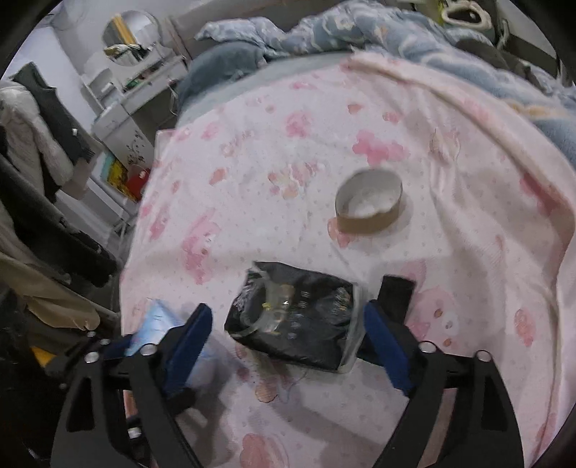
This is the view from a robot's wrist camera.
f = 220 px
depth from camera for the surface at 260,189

roughly 21.2cm

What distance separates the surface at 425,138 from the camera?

roughly 16.0cm

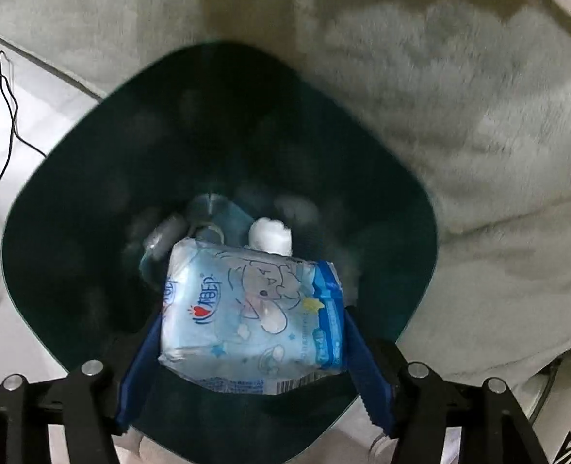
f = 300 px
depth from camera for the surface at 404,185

roughly 19.6cm

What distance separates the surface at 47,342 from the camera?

roughly 10.7cm

